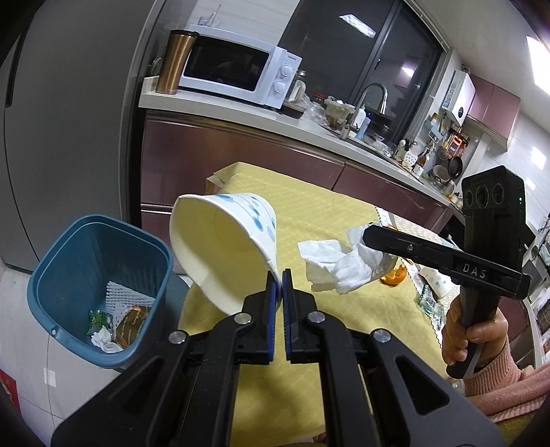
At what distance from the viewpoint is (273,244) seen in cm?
12.0

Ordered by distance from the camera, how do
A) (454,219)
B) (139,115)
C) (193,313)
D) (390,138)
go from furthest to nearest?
1. (390,138)
2. (454,219)
3. (139,115)
4. (193,313)

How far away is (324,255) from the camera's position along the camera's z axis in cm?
16.4

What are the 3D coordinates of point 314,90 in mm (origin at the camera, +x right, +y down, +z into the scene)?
(239, -851, 1166)

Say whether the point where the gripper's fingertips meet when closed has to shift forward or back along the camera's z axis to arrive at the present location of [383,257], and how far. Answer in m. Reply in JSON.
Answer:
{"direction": "forward", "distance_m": 0.023}

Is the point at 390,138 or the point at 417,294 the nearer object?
the point at 417,294

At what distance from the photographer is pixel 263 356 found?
0.065 metres

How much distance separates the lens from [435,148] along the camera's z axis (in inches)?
65.14

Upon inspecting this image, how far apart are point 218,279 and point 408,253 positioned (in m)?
0.143

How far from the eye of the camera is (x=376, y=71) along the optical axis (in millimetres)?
1174

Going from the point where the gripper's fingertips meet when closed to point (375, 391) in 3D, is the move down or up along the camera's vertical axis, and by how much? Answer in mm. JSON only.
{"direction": "down", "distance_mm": 21}

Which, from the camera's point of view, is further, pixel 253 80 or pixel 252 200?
pixel 253 80

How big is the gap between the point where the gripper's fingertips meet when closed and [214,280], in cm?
4.5

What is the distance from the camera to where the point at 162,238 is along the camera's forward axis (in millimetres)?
735

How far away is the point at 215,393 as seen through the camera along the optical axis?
0.140 feet

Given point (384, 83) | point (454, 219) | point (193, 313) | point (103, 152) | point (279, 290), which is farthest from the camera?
point (454, 219)

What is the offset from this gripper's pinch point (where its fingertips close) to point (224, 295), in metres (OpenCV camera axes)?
(-0.036, 0.016, 0.006)

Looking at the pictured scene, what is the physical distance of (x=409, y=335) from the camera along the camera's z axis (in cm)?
22.6

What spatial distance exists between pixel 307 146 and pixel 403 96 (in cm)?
153.7

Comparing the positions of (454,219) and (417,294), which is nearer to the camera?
(417,294)

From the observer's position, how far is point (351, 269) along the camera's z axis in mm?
148

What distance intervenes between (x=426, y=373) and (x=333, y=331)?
0.040 metres

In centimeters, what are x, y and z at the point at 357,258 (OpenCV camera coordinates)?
(6.2, 2.8, 15.3)

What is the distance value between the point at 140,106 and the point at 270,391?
0.647 meters

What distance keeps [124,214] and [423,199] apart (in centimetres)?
164.4

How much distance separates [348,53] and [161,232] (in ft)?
5.017

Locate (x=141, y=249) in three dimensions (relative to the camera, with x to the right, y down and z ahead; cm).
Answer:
(-20.6, 4.1, 27.2)
